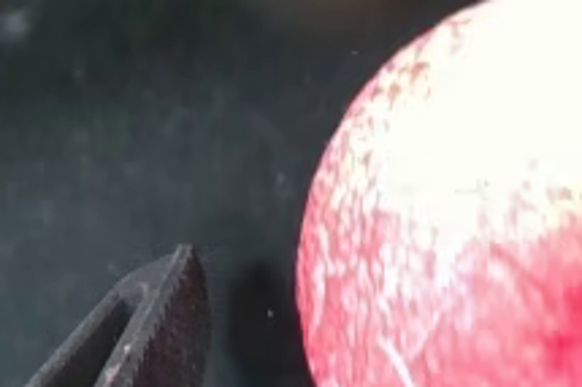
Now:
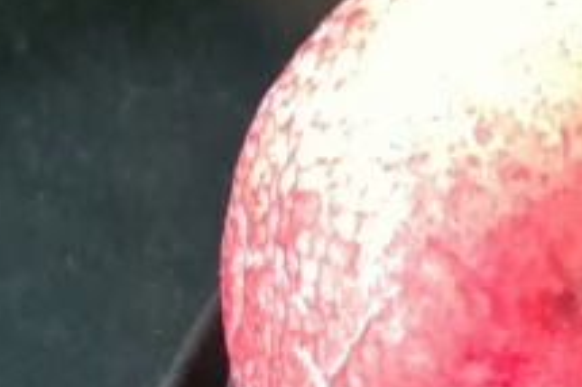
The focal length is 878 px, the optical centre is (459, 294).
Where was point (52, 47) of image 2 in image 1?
[103, 74]
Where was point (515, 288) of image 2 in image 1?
moved
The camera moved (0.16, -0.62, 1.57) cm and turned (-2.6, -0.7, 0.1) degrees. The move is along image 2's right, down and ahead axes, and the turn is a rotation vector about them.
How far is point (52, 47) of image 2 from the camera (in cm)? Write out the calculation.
In image 1: (103, 74)
Lens distortion: small
Without the rotation = (103, 74) rotated by (2.6, 0.7, -0.1) degrees = (111, 33)
Parallax in x = 111 − 52 = 59 px
Pixels from centre = 111 − 459 = -348 px
Depth = (focal length × move right − pixels from centre × move ahead) ÷ parallax = (878 × 0.16 − (-348) × 1.57) ÷ 59 = (140.48 − (-546.36)) ÷ 59 = 686.84 ÷ 59 = 11.6 cm
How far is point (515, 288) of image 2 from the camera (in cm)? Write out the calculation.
In image 1: it moved, so can't triangulate
Estimated depth ≈ 6.8 cm
